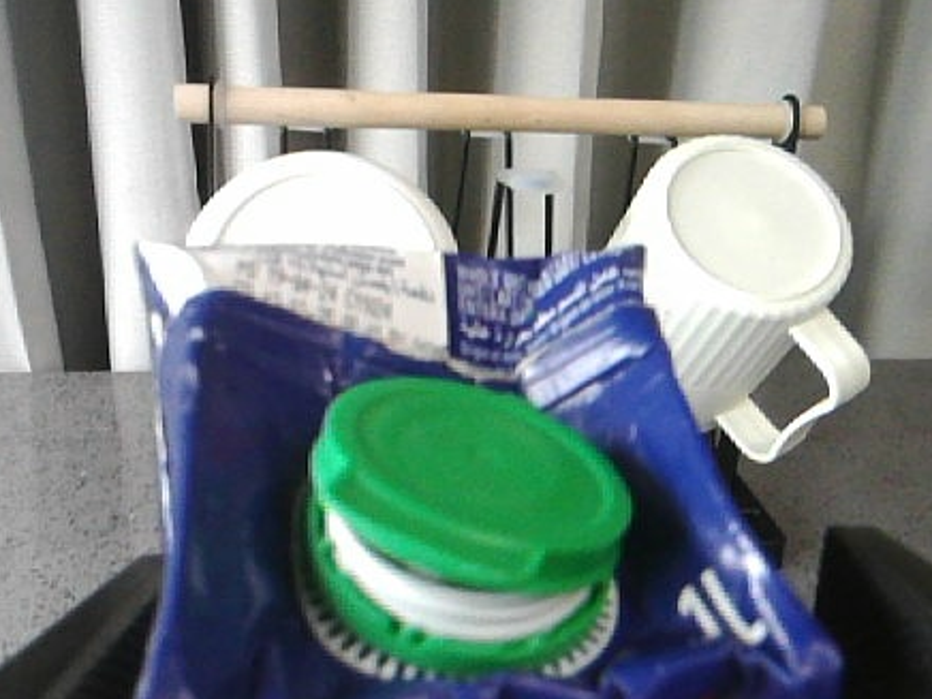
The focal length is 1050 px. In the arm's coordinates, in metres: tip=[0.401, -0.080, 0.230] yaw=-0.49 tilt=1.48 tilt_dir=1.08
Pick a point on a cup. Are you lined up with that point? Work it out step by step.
Cup: at (744, 231)
Where the gripper would land, going straight down: (523, 650)
Offset right in the picture ≈ 0.080 m
Offset up in the picture ≈ 0.248 m
Picture right, in the arm's axes = (cos(yaw), sin(yaw)) = (cos(-0.49), sin(-0.49)) = (0.882, -0.471)
Picture up, in the arm's axes = (-sin(yaw), cos(yaw)) = (0.471, 0.882)
Move = offset right * picture right + offset up * picture up = 0.080 * (0.882, -0.471) + 0.248 * (0.471, 0.882) = (0.187, 0.181) m
Target = tip + move = (0.401, -0.080) + (0.187, 0.181) = (0.588, 0.101) m
Length of the move = sqrt(0.187^2 + 0.181^2) = 0.260 m
Lined up (within 0.02 m)? 0.260 >= 0.02, so no
